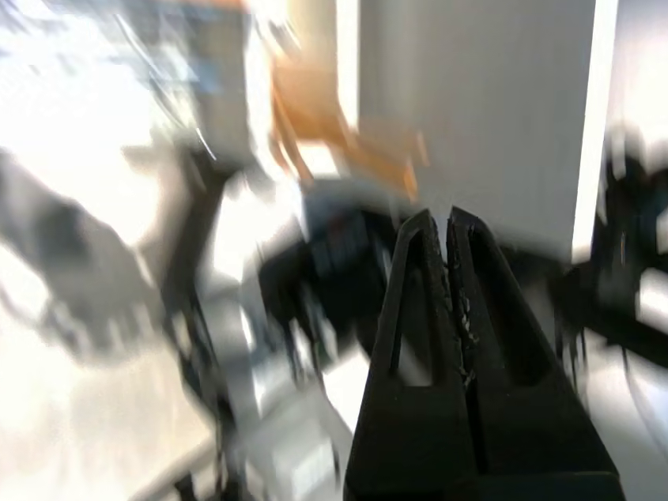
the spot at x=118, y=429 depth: 101.3 cm
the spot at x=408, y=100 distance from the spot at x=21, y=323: 80.5 cm
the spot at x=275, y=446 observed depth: 52.4 cm
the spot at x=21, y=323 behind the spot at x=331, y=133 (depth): 49.2 cm
